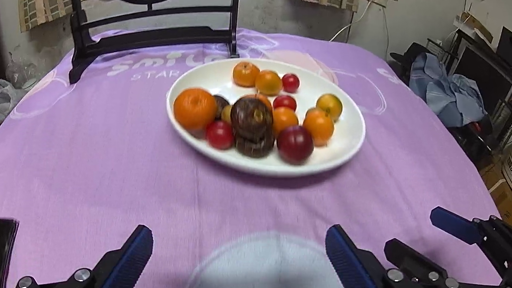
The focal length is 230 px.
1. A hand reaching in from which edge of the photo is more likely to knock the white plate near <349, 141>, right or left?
Right
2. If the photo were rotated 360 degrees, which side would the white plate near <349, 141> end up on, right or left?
Right
